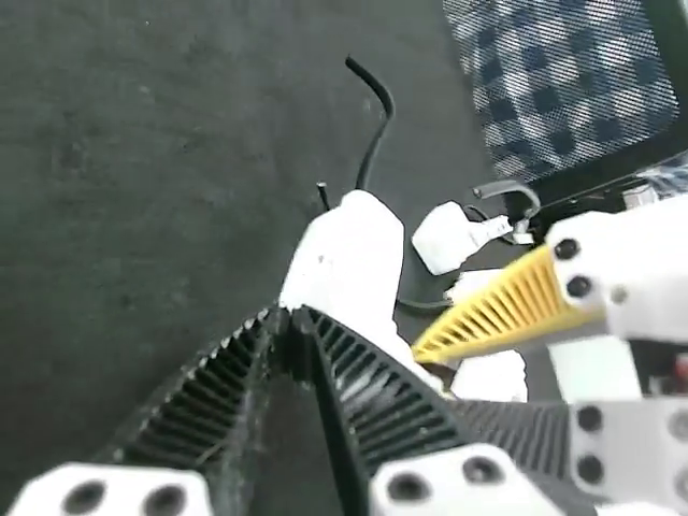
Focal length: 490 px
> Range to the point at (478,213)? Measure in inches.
16.3 inches.
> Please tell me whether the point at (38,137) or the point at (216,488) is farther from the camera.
The point at (38,137).
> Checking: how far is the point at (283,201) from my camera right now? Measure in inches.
9.1 inches.
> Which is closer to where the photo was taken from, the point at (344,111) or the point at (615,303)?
The point at (615,303).
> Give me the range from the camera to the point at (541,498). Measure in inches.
2.9 inches.
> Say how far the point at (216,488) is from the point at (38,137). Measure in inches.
5.1 inches.
